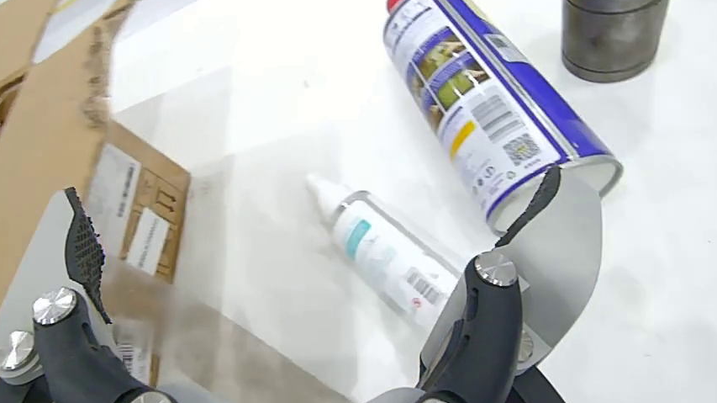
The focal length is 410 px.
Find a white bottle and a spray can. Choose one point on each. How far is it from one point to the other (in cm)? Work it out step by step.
White bottle: at (381, 243), depth ≈ 22.0 cm
Spray can: at (496, 96), depth ≈ 20.2 cm
Difference across the image ≈ 9.6 cm
Depth difference = 22.0 − 20.2 = 1.8 cm
Distance = √(difference across the image² + depth difference²) = √(9.6² + 1.8²) = 9.8 cm
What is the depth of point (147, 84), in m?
0.503
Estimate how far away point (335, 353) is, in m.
0.241
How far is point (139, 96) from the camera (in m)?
0.499
